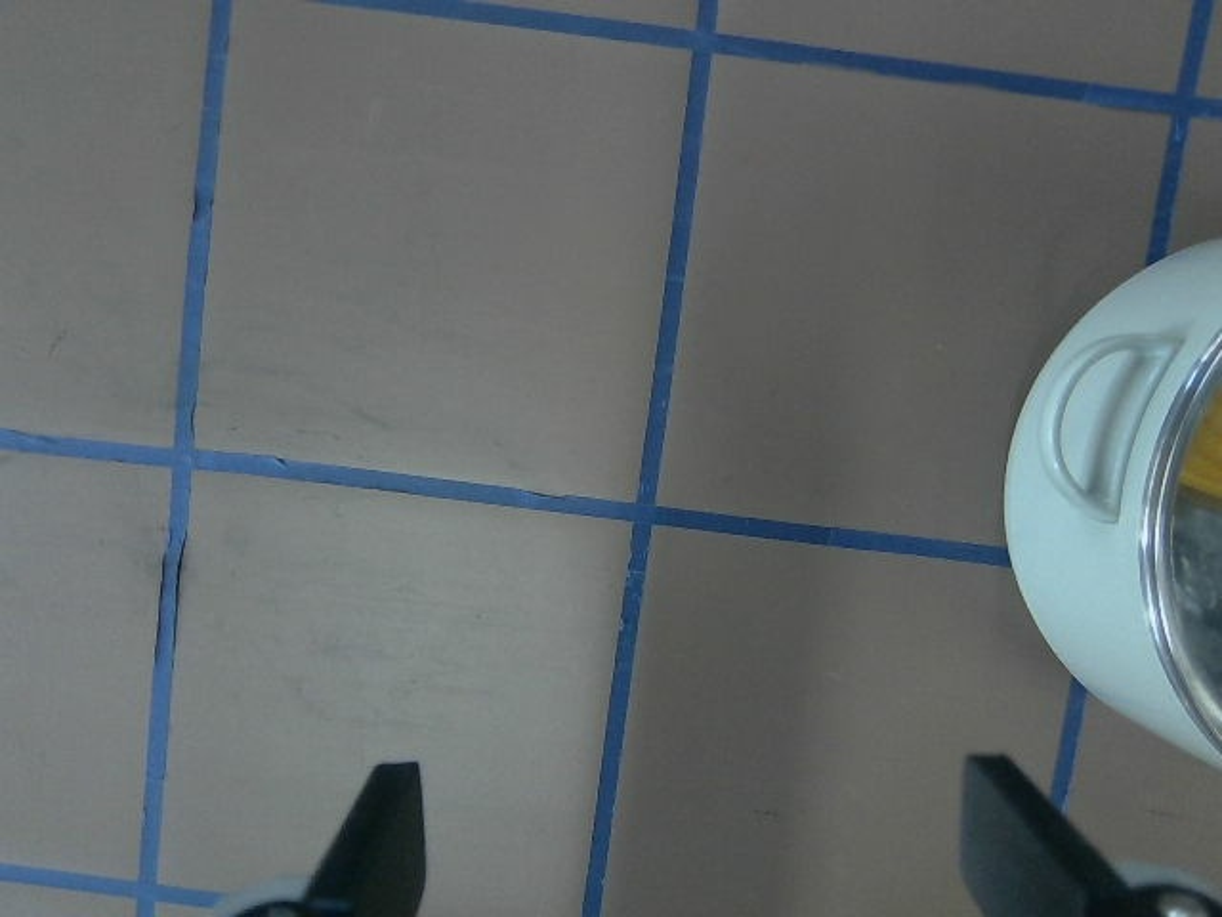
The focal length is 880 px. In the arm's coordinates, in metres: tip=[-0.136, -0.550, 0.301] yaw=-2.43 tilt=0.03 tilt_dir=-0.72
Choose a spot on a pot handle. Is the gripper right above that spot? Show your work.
Pot handle: pixel (1135, 386)
Going straight down, the gripper lands at: (643, 530)
Error right in the image ~ 0.193 m
Error up in the image ~ 0.070 m
Image right, in the arm's axes = (cos(yaw), sin(yaw)) = (cos(-2.43), sin(-2.43)) = (-0.757, -0.653)
Image up, in the arm's axes = (-sin(yaw), cos(yaw)) = (0.653, -0.757)
Move = error right * image right + error up * image up = 0.193 * (-0.757, -0.653) + 0.070 * (0.653, -0.757) = (-0.100, -0.179) m
Goal = tip + move = (-0.136, -0.550) + (-0.100, -0.179) = (-0.236, -0.729) m
Length of the move = sqrt((-0.100)**2 + (-0.179)**2) = 0.205 m
Lined up (within 0.02 m)? 0.205 >= 0.02, so no
